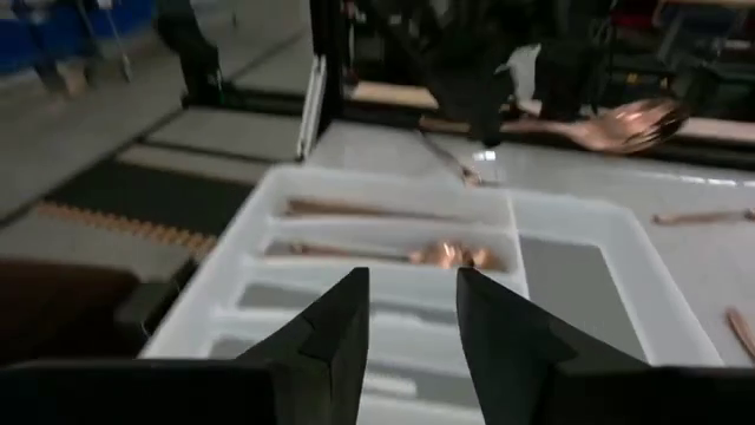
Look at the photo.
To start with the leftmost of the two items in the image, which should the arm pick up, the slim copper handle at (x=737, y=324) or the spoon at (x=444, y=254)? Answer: the spoon
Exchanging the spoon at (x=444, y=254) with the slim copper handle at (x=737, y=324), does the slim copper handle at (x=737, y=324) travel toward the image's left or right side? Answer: left
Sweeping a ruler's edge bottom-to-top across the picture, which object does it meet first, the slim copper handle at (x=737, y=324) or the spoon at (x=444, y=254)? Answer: the slim copper handle
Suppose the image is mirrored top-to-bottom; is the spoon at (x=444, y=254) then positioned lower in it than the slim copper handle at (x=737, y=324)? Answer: yes
